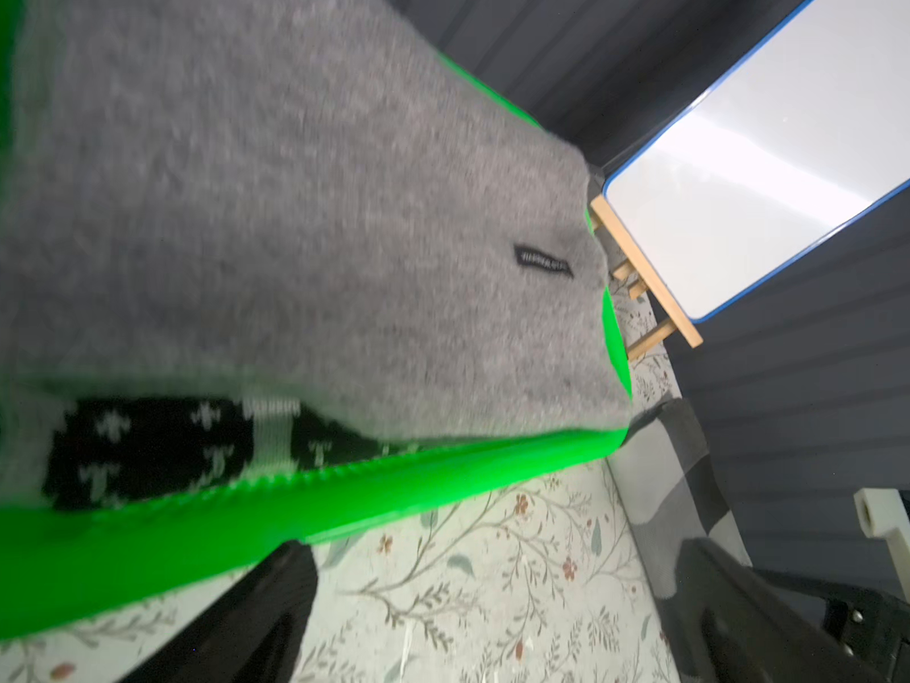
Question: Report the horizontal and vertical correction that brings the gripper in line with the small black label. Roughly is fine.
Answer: Right by 1 inch and up by 1 inch.

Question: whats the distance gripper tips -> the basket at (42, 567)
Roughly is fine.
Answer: About 4 inches.

